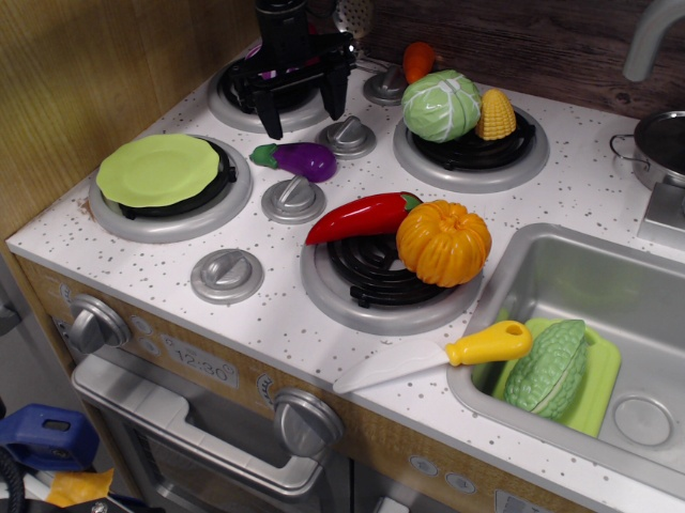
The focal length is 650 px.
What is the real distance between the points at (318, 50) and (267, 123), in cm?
7.1
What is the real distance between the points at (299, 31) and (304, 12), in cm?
1.5
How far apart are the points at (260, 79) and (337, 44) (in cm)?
6.7
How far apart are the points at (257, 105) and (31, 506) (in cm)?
34.3
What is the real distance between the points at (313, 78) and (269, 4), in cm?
7.6
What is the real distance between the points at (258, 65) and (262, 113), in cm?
3.8
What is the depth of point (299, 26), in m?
0.486
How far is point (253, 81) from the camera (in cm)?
51.1
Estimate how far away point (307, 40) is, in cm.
49.7
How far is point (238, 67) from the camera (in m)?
0.506
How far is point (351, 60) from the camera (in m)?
0.532
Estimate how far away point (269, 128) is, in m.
0.538
